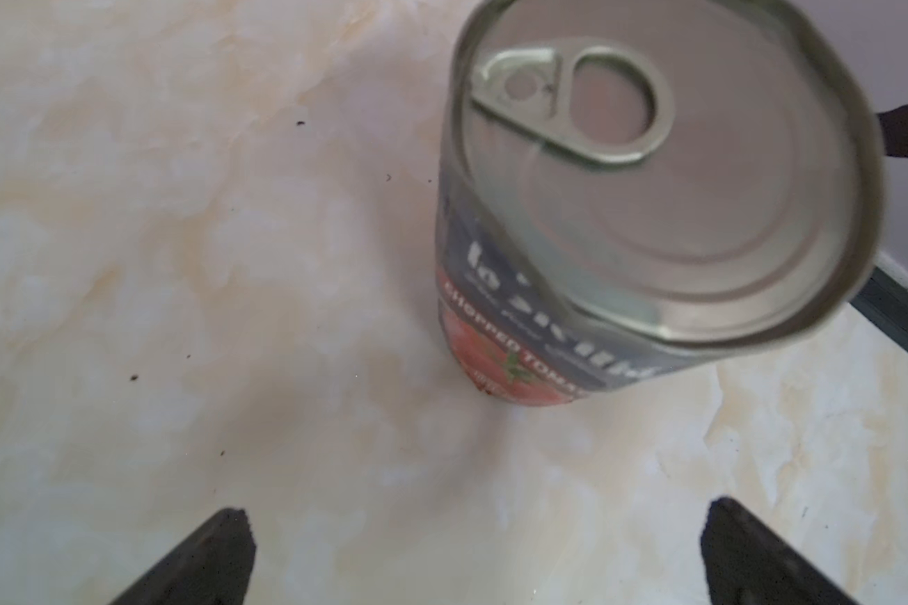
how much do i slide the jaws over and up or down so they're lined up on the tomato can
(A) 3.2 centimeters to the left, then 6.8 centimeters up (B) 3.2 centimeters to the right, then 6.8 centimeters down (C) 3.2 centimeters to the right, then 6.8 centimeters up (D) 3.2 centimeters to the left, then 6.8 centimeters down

C

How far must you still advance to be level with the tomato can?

1.4 centimeters

